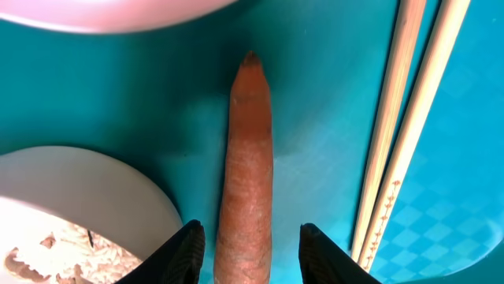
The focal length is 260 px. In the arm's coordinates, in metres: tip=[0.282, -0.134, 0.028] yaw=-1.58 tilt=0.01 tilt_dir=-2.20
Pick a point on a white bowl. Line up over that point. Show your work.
White bowl: at (77, 16)
Where the gripper would land: (250, 211)
Gap right in the image: about -0.051 m
Gap up in the image: about 0.072 m
Image right, in the arm's axes = (cos(yaw), sin(yaw)) = (cos(-1.58), sin(-1.58)) = (-0.009, -1.000)
Image up, in the arm's axes = (-sin(yaw), cos(yaw)) = (1.000, -0.009)
Move = gap right * image right + gap up * image up = -0.051 * (-0.009, -1.000) + 0.072 * (1.000, -0.009) = (0.072, 0.050) m
New position = tip + move = (0.282, -0.134) + (0.072, 0.050) = (0.354, -0.084) m
Distance to move = sqrt(0.072^2 + 0.050^2) = 0.088 m
Lined up before the move (within 0.02 m)? 0.088 >= 0.02, so no
